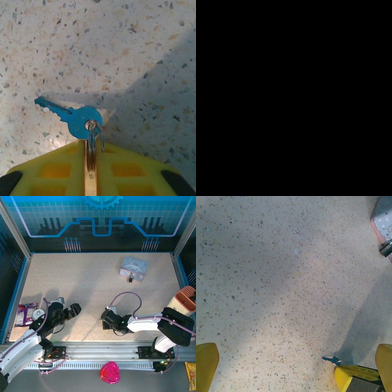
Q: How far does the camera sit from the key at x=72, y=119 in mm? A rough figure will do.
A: Along the camera's viewing axis, the key at x=72, y=119 is 95mm out.
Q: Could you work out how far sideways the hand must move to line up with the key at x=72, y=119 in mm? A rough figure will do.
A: The sideways correction needed to align the end effector with the key at x=72, y=119 is 9mm left.
